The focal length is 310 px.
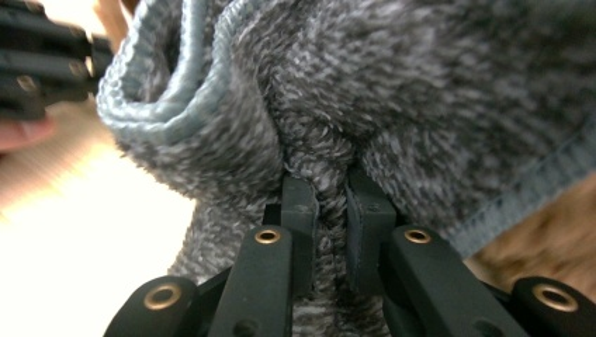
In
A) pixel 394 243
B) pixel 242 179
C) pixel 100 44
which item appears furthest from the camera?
pixel 100 44

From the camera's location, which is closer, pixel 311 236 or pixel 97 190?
pixel 311 236

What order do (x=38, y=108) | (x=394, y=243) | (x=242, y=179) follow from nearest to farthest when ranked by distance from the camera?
(x=394, y=243)
(x=242, y=179)
(x=38, y=108)

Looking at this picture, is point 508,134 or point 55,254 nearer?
point 508,134

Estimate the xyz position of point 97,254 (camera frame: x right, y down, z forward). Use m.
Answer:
(-0.103, 0.045, 0.156)

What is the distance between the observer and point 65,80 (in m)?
0.146

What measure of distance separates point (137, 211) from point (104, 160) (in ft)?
0.137

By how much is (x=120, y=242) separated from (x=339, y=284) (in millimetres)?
123

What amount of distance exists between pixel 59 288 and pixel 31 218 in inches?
1.87

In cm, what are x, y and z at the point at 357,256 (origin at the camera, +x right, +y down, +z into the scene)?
(1.6, 2.3, 8.0)

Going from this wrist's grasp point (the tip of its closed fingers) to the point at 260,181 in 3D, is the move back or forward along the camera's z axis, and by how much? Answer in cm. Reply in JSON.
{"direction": "back", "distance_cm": 2.0}

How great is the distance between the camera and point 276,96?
8.9 centimetres

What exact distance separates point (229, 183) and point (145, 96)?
32mm

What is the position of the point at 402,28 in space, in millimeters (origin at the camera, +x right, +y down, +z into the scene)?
(28, -37, 81)

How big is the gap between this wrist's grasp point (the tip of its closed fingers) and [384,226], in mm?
39

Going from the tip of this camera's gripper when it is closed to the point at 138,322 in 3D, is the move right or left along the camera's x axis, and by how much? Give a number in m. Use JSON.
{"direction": "left", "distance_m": 0.035}

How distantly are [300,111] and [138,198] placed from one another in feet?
0.391

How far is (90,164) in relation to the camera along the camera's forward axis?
17.8 cm

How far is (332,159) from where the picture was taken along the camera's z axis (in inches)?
3.70

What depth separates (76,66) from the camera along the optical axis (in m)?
0.150

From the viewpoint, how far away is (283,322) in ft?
0.158

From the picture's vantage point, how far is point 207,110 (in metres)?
0.070

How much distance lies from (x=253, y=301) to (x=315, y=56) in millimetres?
60

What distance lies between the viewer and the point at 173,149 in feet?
0.237

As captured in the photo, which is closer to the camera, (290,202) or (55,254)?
(290,202)

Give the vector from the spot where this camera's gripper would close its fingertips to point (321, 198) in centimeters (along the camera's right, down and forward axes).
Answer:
(-0.2, 0.3, -2.0)

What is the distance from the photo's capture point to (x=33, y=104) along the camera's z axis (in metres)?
0.140
